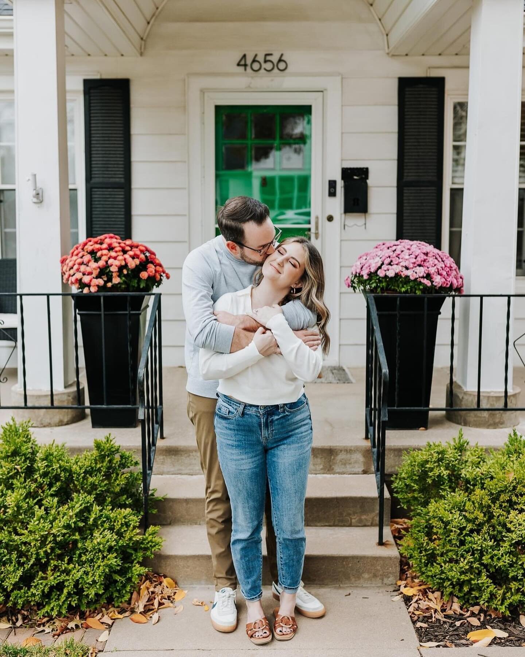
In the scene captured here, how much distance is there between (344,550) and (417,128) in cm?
355

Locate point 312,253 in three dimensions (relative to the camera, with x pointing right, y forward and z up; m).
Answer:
(0.18, 2.42, 0.27)

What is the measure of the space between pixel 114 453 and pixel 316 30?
377 centimetres

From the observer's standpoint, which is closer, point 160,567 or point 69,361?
point 160,567

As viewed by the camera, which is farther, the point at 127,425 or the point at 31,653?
the point at 127,425

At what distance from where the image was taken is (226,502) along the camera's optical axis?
2717 millimetres

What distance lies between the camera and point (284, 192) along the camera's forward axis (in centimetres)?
550

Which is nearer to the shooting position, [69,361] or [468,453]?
[468,453]

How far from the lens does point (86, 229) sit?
5.49 m

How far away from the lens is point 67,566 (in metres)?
2.78

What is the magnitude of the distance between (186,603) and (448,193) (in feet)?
12.9

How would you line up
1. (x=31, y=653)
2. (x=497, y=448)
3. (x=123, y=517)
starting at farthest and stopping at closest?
(x=497, y=448) > (x=123, y=517) > (x=31, y=653)

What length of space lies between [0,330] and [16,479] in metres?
2.45

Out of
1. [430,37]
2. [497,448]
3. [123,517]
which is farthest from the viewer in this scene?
[430,37]

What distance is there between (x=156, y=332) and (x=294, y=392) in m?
1.49

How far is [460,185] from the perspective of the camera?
18.2 feet

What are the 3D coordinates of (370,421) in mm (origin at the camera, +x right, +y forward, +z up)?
(571, 3543, -490)

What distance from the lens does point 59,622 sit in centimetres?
277

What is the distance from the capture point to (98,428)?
12.8 feet

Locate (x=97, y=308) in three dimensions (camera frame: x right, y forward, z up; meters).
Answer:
(-0.96, 3.88, 0.12)

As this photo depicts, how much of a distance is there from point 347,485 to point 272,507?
0.96m

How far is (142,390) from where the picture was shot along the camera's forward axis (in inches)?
118

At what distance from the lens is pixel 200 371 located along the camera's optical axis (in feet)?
8.02
